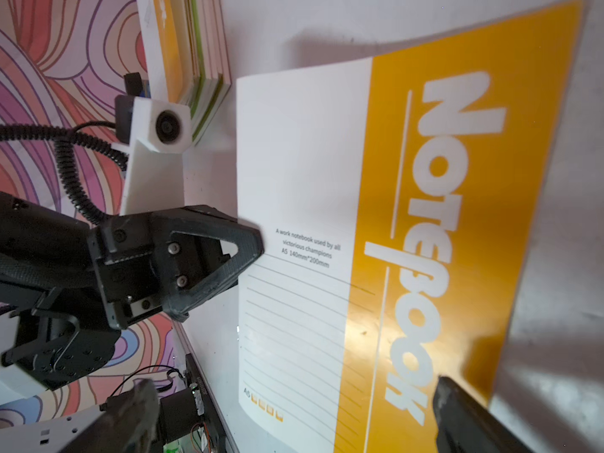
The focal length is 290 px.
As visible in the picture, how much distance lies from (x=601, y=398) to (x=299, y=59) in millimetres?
179

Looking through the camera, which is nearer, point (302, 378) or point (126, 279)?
point (302, 378)

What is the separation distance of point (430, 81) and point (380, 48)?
1.16 inches

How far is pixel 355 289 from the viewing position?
142 millimetres

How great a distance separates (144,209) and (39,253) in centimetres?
8.5

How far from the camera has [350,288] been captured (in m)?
0.144

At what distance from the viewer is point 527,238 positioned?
0.277 ft

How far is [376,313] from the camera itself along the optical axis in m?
0.134

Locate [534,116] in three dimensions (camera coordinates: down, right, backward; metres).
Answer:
(-0.028, 0.065, -0.080)

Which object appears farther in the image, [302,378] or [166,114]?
[166,114]

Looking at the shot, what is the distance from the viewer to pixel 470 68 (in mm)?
93

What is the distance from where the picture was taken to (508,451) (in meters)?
0.064

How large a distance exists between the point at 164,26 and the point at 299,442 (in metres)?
0.350

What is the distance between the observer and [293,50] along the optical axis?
0.563ft

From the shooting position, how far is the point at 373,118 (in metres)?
0.124

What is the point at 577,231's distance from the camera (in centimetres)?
7.5

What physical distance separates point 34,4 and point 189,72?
20.69 inches

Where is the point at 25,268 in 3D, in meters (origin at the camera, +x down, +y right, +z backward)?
(0.028, -0.198, -0.200)

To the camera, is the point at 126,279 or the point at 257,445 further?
the point at 257,445

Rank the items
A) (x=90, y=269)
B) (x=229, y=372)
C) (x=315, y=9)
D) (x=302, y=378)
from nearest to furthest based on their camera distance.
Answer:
(x=315, y=9)
(x=302, y=378)
(x=90, y=269)
(x=229, y=372)

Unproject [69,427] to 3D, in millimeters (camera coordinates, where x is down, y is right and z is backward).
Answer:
(248, -307, -365)

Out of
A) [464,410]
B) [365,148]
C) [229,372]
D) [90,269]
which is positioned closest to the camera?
[464,410]

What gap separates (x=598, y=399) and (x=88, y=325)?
32.5 centimetres
